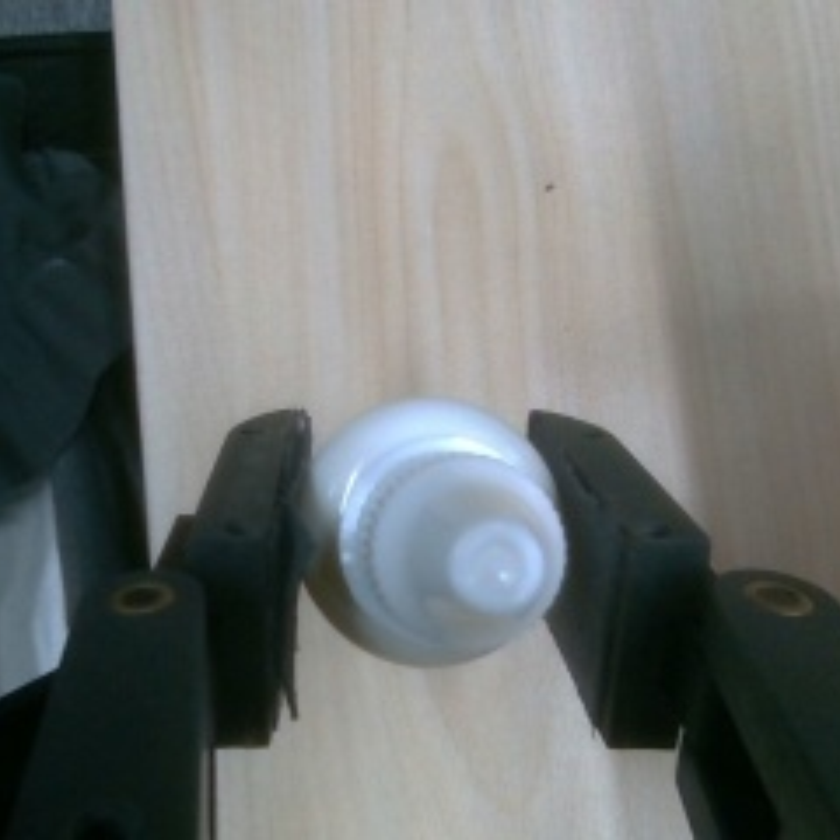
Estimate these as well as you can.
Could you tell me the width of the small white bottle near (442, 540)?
2.7 centimetres.
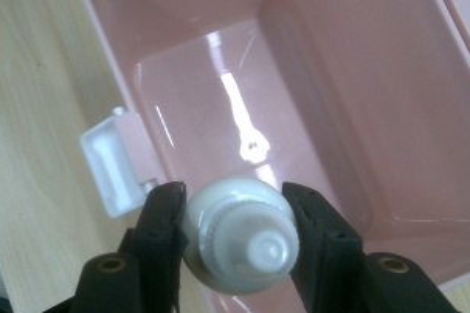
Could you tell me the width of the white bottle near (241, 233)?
2.7 centimetres.
